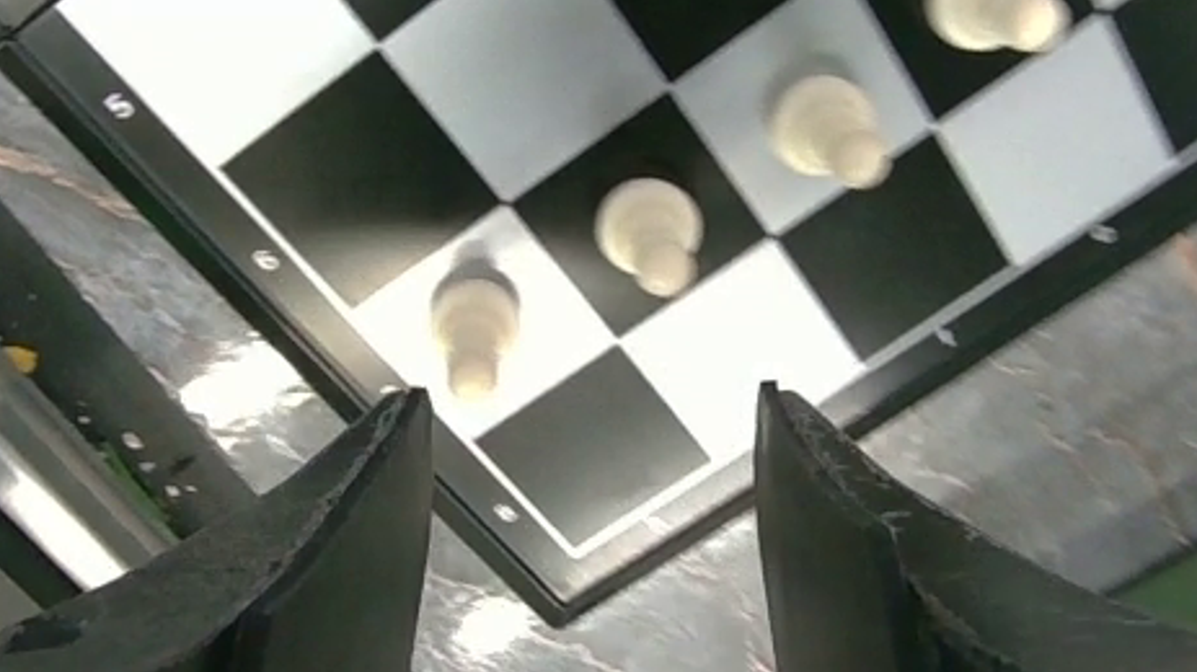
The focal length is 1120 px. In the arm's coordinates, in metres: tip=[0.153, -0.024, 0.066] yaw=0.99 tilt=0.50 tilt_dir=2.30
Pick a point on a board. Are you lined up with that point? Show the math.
Board: at (438, 9)
Where the gripper would land: (558, 298)
Gap right in the image: about -0.017 m
Gap up in the image: about 0.049 m
Image right, in the arm's axes = (cos(yaw), sin(yaw)) = (cos(0.99), sin(0.99)) = (0.549, 0.836)
Image up, in the arm's axes = (-sin(yaw), cos(yaw)) = (-0.836, 0.549)
Move = gap right * image right + gap up * image up = -0.017 * (0.549, 0.836) + 0.049 * (-0.836, 0.549) = (-0.050, 0.013) m
Target = tip + move = (0.153, -0.024) + (-0.050, 0.013) = (0.103, -0.011) m
Length of the move = sqrt((-0.050)^2 + 0.013^2) = 0.052 m
Lined up (within 0.02 m)? 0.052 >= 0.02, so no
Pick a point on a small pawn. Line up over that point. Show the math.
Small pawn: at (994, 9)
Where the gripper would land: (558, 298)
Gap right in the image: about 0.064 m
Gap up in the image: about 0.049 m
Image right, in the arm's axes = (cos(yaw), sin(yaw)) = (cos(0.99), sin(0.99)) = (0.549, 0.836)
Image up, in the arm's axes = (-sin(yaw), cos(yaw)) = (-0.836, 0.549)
Move = gap right * image right + gap up * image up = 0.064 * (0.549, 0.836) + 0.049 * (-0.836, 0.549) = (-0.006, 0.080) m
Target = tip + move = (0.153, -0.024) + (-0.006, 0.080) = (0.147, 0.056) m
Length of the move = sqrt((-0.006)^2 + 0.080^2) = 0.080 m
Lined up before the move (within 0.02 m)? 0.080 >= 0.02, so no
